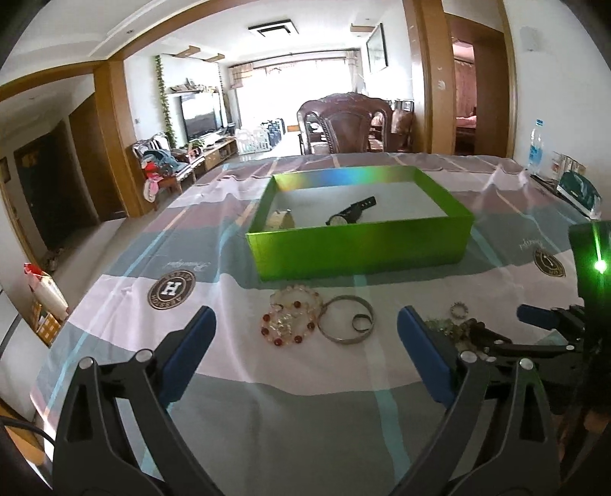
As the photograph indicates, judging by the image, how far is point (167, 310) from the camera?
26.1 centimetres

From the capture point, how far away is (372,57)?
3.368 m

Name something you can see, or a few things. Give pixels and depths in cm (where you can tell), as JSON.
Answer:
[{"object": "water bottle", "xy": [535, 145]}, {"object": "pale watch", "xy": [280, 220], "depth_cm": 30.2}, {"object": "green box", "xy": [359, 248], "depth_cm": 26.1}, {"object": "black watch", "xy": [351, 213], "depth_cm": 36.0}, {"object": "dark green package", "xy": [578, 192]}, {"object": "silver bangle", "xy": [346, 319]}]

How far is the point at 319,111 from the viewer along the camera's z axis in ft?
3.188

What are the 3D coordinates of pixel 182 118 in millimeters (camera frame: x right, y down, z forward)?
(-2224, -2238, 3384)

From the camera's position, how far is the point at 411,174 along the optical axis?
410mm

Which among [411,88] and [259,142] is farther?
[259,142]

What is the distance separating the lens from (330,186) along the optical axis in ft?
1.409

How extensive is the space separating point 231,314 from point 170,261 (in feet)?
0.630

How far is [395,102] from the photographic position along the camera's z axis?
2724 mm

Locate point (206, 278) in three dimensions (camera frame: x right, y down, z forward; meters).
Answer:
(-0.142, 0.052, 0.310)

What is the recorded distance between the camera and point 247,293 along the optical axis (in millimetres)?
278

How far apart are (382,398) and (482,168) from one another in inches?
31.29

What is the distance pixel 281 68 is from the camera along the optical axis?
180.97 inches

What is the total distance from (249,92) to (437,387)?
6356 mm

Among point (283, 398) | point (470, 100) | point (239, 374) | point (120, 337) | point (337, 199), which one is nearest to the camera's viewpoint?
point (283, 398)

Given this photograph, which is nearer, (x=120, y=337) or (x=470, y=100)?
(x=120, y=337)

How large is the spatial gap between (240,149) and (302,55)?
9.571 ft
